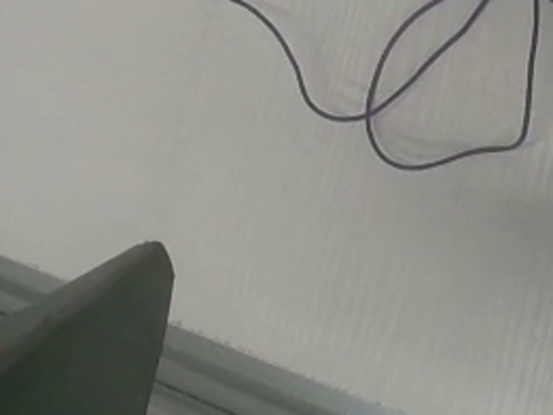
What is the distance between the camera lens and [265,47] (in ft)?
1.095

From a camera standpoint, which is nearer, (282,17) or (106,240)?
(282,17)

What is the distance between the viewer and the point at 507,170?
0.289 metres

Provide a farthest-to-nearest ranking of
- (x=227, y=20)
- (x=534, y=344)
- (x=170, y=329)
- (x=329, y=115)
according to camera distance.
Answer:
(x=170, y=329)
(x=227, y=20)
(x=329, y=115)
(x=534, y=344)

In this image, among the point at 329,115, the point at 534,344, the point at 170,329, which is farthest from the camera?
the point at 170,329

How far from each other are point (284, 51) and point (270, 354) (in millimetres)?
123

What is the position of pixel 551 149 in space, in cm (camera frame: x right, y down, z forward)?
(9.7, -2.0, 28.0)

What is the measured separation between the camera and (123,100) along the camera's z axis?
37.1 cm

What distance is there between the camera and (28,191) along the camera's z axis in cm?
40.3

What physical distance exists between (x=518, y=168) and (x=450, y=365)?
7.8 centimetres

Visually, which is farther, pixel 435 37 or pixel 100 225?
pixel 100 225

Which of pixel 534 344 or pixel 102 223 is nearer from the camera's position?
pixel 534 344

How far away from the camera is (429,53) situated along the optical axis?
30.0cm

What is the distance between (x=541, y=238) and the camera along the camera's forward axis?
28.5 cm

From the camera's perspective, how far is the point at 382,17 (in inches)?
12.13

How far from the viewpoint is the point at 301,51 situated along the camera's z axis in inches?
12.84

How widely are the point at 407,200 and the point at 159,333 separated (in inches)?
6.79

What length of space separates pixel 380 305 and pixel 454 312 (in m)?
0.030

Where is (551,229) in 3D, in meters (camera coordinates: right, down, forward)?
(0.097, 0.008, 0.283)

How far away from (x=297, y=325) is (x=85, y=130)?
0.434 feet

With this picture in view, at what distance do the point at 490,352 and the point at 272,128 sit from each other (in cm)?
12.3

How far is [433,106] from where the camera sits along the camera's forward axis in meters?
0.301

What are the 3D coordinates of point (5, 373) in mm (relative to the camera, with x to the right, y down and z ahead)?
(-29, 18, 95)
